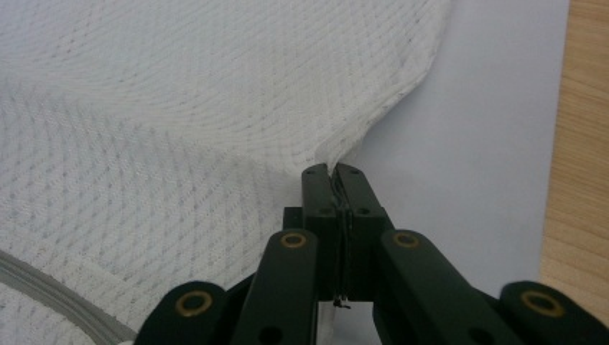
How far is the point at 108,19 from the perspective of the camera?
0.190 m

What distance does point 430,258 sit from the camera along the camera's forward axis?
0.065 metres

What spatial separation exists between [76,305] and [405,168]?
0.144m

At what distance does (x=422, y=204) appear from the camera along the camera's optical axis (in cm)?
14.3

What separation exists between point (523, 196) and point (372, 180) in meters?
0.070

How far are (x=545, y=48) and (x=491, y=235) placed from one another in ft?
0.363

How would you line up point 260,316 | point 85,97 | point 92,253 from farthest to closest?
point 85,97
point 92,253
point 260,316

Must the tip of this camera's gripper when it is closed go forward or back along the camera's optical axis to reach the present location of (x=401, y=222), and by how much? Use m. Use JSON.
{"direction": "forward", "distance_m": 0.030}

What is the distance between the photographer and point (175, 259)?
0.387 feet

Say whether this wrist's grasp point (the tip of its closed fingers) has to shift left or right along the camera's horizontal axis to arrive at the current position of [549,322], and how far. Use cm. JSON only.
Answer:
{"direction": "right", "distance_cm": 3.2}

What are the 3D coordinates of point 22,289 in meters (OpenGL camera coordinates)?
(-0.105, -0.043, -0.115)

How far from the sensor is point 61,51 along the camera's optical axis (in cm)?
18.3

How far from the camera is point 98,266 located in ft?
0.396

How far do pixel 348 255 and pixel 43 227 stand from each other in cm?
13.2

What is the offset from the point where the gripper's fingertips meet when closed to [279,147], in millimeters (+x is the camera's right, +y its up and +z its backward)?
(-19, 20, -24)

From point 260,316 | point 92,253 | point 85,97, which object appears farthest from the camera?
point 85,97

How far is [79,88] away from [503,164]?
22.1 centimetres

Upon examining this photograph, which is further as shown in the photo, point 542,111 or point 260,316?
point 542,111

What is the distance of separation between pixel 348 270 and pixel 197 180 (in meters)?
0.080

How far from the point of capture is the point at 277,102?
0.522 feet

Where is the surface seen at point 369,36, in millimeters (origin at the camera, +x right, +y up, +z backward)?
(36, 74, -169)

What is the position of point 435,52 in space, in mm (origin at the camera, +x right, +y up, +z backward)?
(72, 66, -169)

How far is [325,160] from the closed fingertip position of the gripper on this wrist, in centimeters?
2.0

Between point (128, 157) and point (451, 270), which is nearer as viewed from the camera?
point (451, 270)

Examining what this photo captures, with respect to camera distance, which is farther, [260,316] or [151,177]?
[151,177]

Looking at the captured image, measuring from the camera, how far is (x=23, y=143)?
0.156 metres

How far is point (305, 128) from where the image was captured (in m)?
0.145
